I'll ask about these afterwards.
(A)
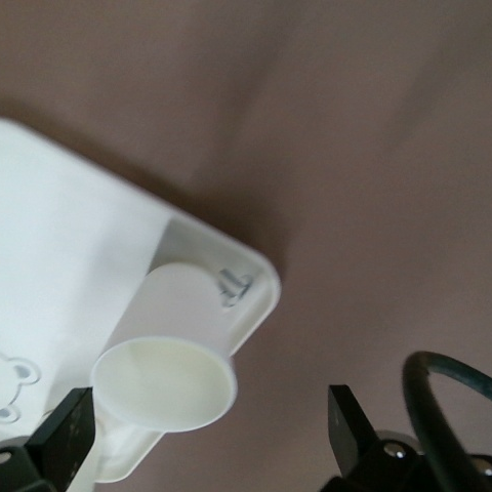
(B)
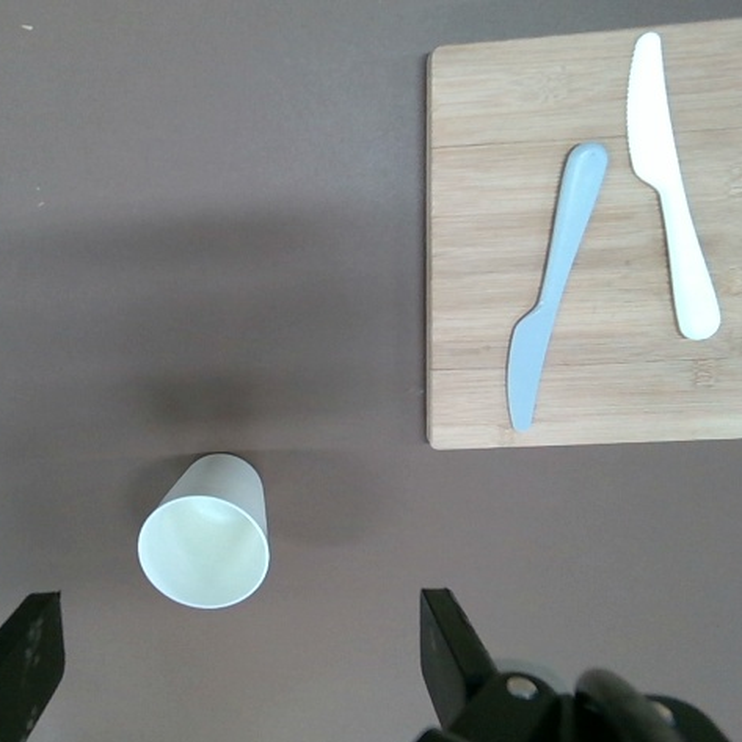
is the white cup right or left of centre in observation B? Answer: Left.
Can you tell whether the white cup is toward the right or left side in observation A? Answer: Left.
